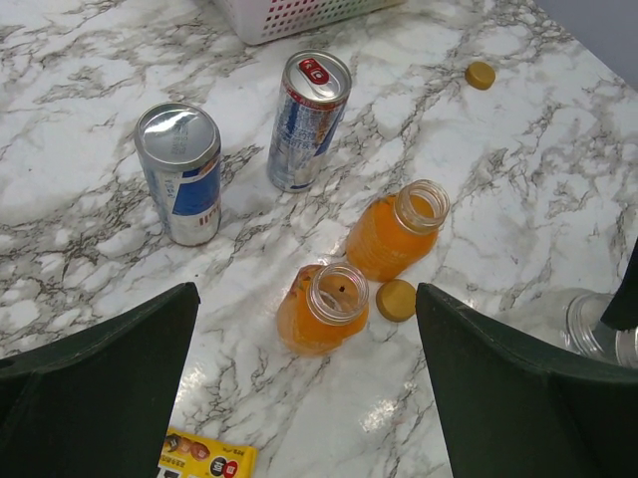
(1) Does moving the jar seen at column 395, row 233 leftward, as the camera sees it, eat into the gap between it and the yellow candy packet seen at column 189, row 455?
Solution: yes
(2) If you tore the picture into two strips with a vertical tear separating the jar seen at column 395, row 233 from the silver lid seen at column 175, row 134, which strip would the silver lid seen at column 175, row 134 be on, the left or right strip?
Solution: left
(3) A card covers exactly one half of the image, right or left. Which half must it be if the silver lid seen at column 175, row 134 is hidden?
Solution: left
